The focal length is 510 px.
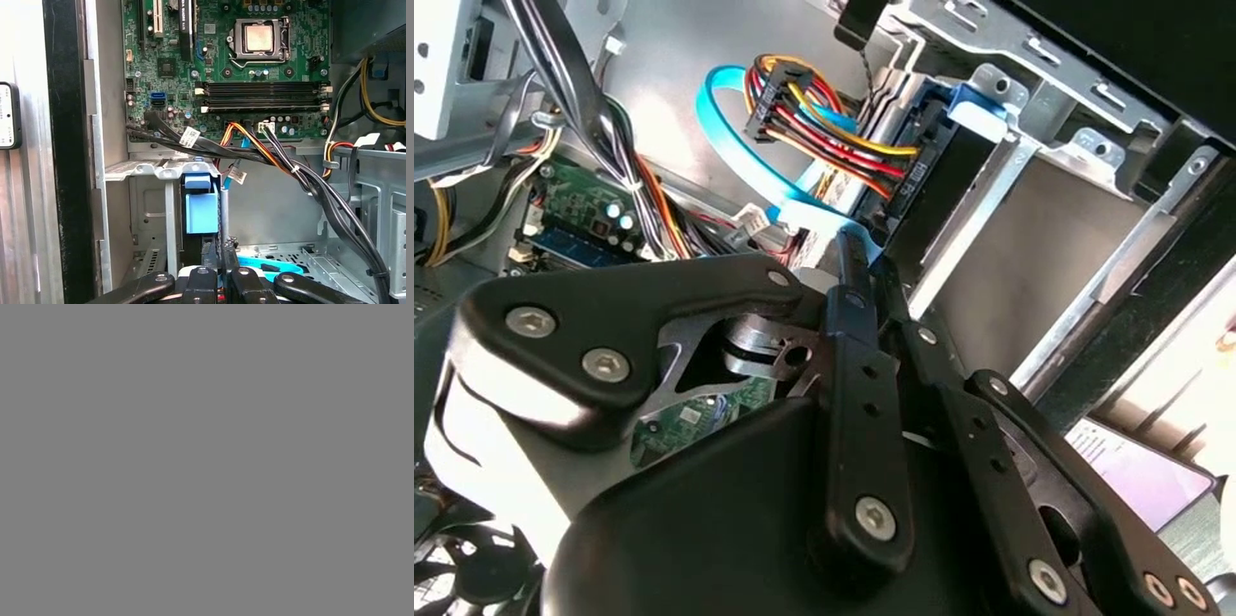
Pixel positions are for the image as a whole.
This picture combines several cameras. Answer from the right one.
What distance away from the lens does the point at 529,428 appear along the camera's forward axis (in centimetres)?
6.8

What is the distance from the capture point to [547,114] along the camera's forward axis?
249 mm

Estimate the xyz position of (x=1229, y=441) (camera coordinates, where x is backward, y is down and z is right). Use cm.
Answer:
(-38.9, 10.5, 31.4)

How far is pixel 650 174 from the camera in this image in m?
0.244

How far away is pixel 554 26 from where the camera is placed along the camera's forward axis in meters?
0.166

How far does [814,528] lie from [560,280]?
0.054 meters

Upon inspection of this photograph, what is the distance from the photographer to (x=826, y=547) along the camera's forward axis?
61 millimetres

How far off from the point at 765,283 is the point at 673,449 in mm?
313

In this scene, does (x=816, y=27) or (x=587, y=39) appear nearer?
(x=587, y=39)

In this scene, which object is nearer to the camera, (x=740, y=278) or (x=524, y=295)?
(x=524, y=295)

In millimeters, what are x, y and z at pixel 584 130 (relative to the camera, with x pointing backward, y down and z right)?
(-208, -72, -99)

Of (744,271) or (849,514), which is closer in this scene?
(849,514)

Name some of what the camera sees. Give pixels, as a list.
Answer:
- flat light-blue cable [754, 167]

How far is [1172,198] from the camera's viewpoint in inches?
5.66

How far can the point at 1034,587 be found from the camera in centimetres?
6.4

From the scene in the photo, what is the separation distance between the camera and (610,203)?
29.8cm

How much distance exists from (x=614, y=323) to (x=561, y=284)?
0.011 meters

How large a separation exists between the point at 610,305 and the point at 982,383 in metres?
0.081
